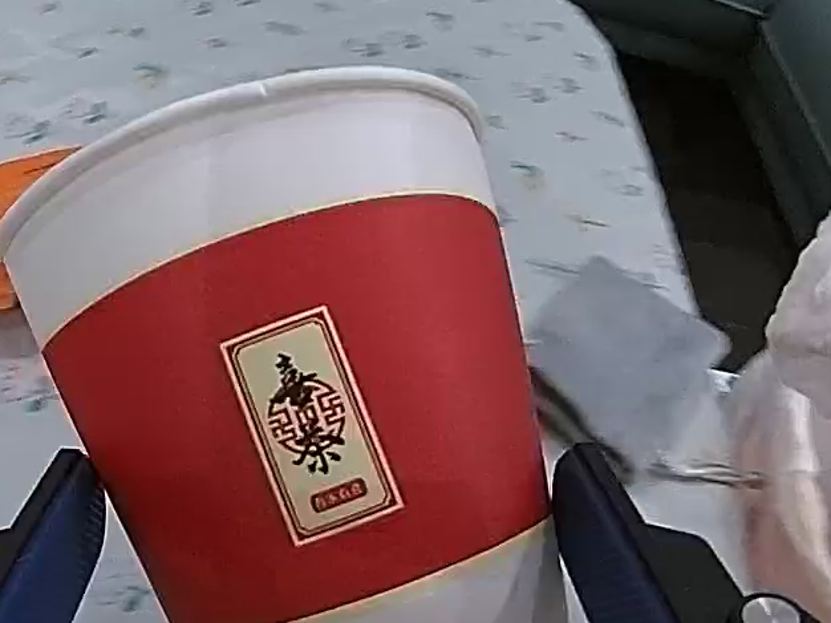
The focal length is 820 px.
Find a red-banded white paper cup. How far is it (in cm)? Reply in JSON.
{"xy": [263, 284], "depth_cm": 10.1}
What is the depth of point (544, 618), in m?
0.10
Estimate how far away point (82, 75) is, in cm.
38.6
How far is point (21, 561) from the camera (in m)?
0.09
